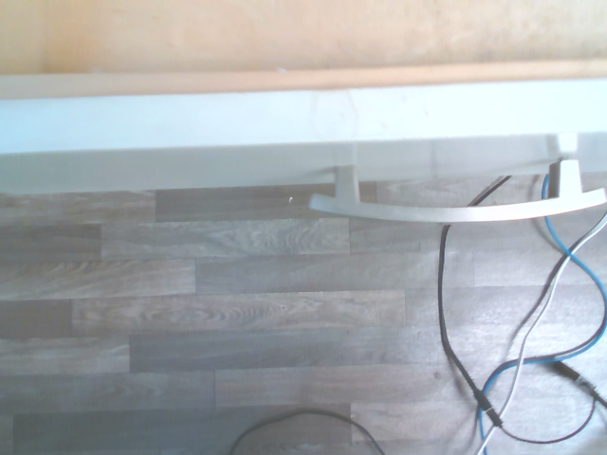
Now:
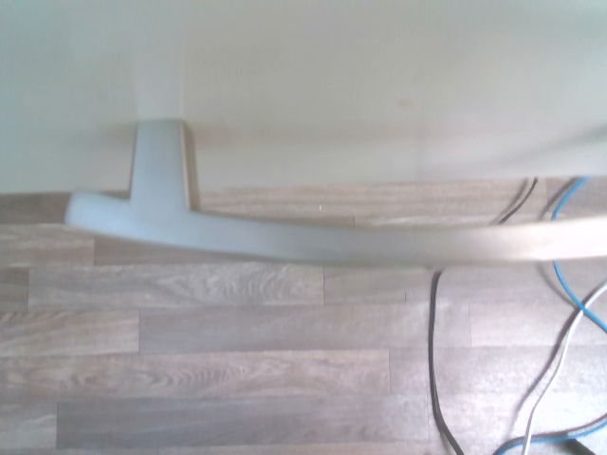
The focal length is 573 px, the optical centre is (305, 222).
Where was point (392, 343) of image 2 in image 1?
[407, 285]
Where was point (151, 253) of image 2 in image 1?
[203, 211]
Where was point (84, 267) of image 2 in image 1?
[147, 223]
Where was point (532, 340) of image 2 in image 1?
[526, 281]
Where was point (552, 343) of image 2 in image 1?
[543, 283]
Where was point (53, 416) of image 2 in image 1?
[126, 346]
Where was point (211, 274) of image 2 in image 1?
[254, 229]
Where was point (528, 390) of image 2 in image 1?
[522, 321]
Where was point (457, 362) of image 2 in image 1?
[462, 300]
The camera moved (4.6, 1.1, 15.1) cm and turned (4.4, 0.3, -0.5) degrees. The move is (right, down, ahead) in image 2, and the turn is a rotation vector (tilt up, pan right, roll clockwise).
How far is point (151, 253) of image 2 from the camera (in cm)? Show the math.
Same point in image 1: (203, 211)
Lens distortion: small
With the camera's turn undone = (203, 211) rotated by (-4.4, -0.3, 0.5) degrees = (200, 254)
Parallax in x = 200 - 151 = 49 px
Pixels from centre = 200 - 305 = -105 px
Depth = (focal length · move right - pixels from centre · move ahead) / parallax = (573 · 4.6 - (-105) · 15.1) / 49 = (2635.8 - (-1585.5)) / 49 = 4221.3 / 49 = 86.1 cm
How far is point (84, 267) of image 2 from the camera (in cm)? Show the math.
Same point in image 1: (147, 223)
Lens distortion: small
With the camera's turn undone = (147, 223) rotated by (-4.4, -0.3, 0.5) degrees = (143, 266)
Parallax in x = 143 - 84 = 59 px
Pixels from centre = 143 - 305 = -162 px
Depth = (focal length · move right - pixels from centre · move ahead) / parallax = (573 · 4.6 - (-162) · 15.1) / 59 = (2635.8 - (-2446.2)) / 59 = 5082 / 59 = 86.1 cm
